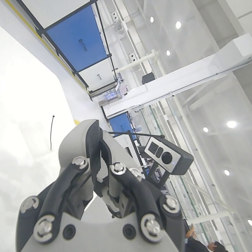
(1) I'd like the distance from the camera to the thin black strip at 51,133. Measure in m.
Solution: 0.41 m
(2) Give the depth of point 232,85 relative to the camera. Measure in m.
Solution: 3.54 m
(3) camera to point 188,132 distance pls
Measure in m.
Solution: 5.26 m
